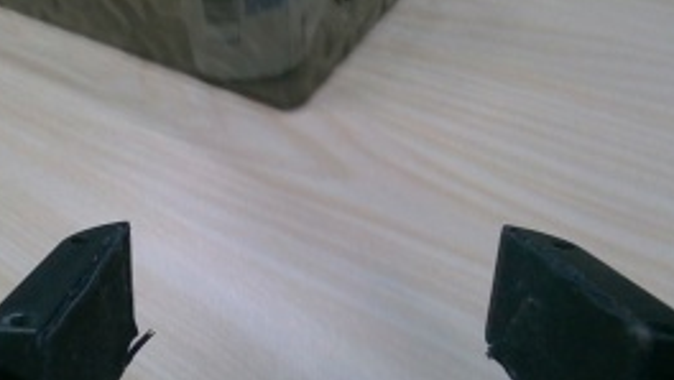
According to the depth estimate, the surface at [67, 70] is 256 millimetres from the camera.
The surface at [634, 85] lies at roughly 253 millimetres from the camera.
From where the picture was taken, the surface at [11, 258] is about 184 millimetres away.
